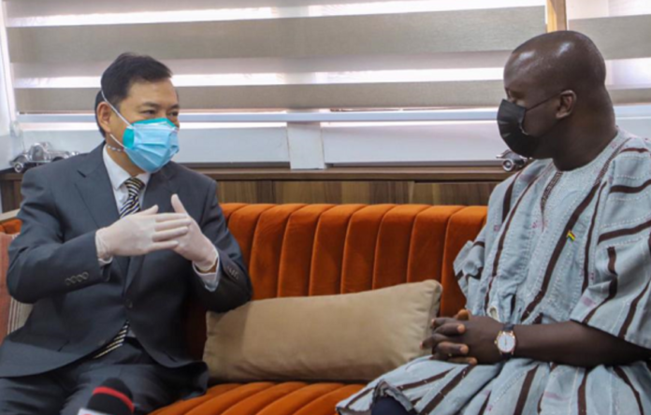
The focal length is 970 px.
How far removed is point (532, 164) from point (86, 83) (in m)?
2.29

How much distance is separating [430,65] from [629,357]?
1690 mm

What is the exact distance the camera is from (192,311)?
10.5 feet

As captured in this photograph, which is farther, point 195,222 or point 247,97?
point 247,97

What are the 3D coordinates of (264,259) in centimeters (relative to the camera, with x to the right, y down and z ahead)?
(-20, 17, 320)

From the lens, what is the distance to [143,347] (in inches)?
113

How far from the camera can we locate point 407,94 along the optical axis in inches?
143

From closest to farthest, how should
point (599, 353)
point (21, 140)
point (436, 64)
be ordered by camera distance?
point (599, 353)
point (436, 64)
point (21, 140)

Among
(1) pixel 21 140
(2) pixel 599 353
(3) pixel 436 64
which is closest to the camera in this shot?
(2) pixel 599 353

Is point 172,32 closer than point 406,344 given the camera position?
No

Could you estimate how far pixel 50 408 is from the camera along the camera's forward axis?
2.78 meters

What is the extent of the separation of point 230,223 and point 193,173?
0.24m

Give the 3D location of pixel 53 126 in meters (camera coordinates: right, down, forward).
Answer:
(-1.22, -0.36, 4.33)

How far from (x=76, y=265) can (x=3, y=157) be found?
1.67m

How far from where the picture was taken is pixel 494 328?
2295mm

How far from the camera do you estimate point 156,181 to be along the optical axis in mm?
3031

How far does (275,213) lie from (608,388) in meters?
1.42

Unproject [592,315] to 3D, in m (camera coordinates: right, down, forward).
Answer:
(0.60, 0.24, 2.16)

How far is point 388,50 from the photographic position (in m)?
3.62

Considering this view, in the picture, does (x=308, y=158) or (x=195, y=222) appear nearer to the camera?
(x=195, y=222)

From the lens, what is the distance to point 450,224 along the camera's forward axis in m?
2.97

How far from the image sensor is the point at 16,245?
2.85m

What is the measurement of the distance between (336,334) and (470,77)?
1.21 metres
